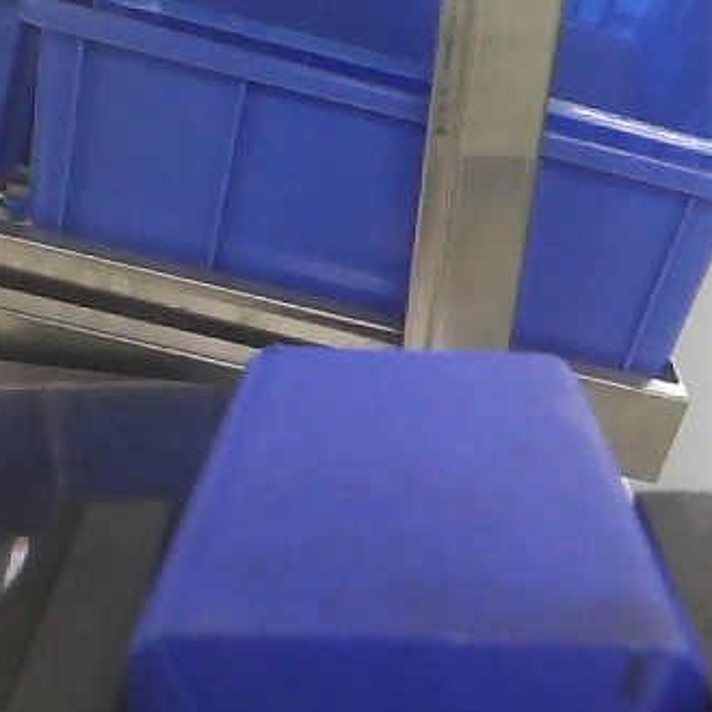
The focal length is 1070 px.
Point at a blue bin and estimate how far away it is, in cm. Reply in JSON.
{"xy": [412, 626], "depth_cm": 7.4}
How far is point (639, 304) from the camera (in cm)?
66.0
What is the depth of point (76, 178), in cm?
66.6
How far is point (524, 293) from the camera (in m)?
0.671
